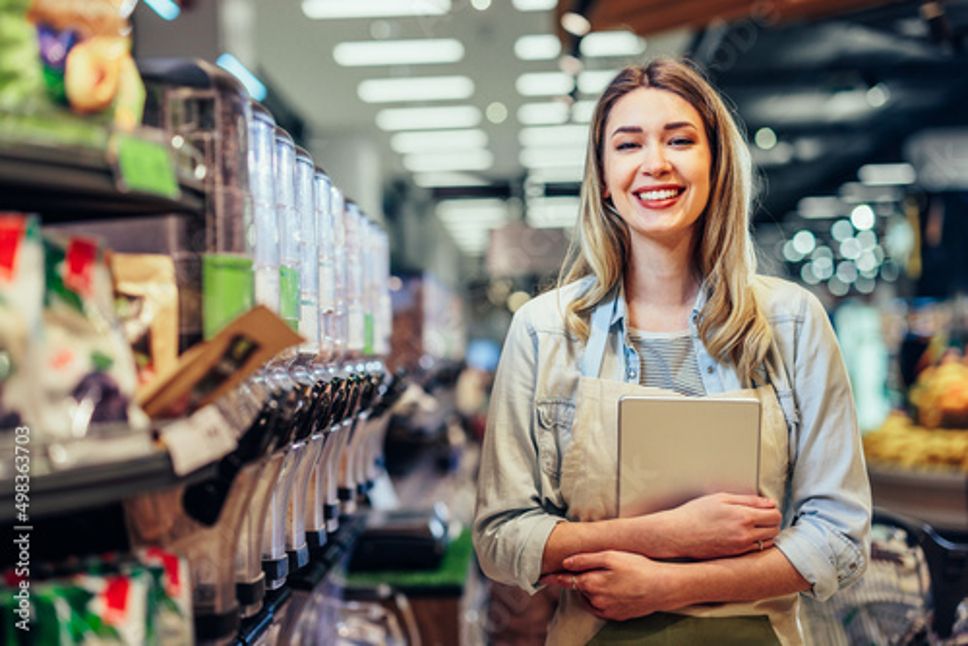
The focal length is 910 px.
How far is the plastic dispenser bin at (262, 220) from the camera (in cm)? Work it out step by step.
Edge pixels: (260, 104), (267, 307)
Actual size ≈ 32.6 cm
Size in the image = √((267 − 260)² + (307 − 104)²) = 203 px
Distance = focal length × actual size ÷ size in the image = 910 × 32.6 ÷ 203 = 146.1 cm
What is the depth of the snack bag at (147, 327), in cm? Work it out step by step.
Edge pixels: (127, 253), (144, 386)
Actual size ≈ 17.2 cm
Size in the image = √((144 − 127)² + (386 − 253)²) = 134 px
Distance = focal length × actual size ÷ size in the image = 910 × 17.2 ÷ 134 = 116.8 cm
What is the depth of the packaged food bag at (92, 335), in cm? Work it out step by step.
Edge pixels: (51, 232), (81, 436)
Actual size ≈ 22.3 cm
Size in the image = √((81 − 51)² + (436 − 232)²) = 206 px
Distance = focal length × actual size ÷ size in the image = 910 × 22.3 ÷ 206 = 98.5 cm
